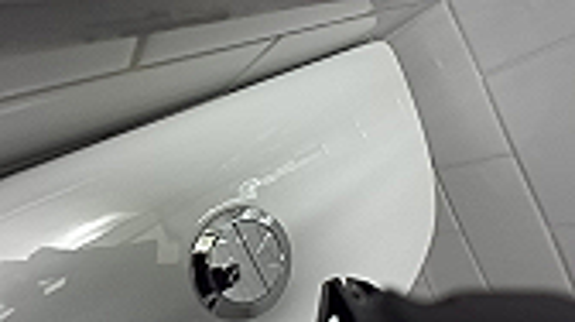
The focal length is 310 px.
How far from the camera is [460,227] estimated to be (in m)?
0.358

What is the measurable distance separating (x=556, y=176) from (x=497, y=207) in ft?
0.197

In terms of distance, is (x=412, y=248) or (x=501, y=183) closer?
(x=412, y=248)

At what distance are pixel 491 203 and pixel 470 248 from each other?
0.067 m

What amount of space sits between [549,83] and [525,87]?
0.016 metres

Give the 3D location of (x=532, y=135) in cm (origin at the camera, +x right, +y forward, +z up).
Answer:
(22.4, 27.4, 3.1)

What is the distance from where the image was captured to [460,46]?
0.286 meters

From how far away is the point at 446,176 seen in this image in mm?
345

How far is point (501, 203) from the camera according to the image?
0.315m

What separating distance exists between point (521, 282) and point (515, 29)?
10.31 inches

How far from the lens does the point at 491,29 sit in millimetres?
265

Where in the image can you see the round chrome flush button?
(241, 258)

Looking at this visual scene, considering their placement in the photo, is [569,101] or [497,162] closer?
[569,101]

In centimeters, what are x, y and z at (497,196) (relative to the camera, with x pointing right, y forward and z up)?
(22.2, 31.5, -2.9)

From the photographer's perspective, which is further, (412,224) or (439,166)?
(439,166)

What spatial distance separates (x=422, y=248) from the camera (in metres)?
0.267

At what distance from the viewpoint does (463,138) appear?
31.6 centimetres

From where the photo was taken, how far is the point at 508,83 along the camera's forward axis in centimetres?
27.2
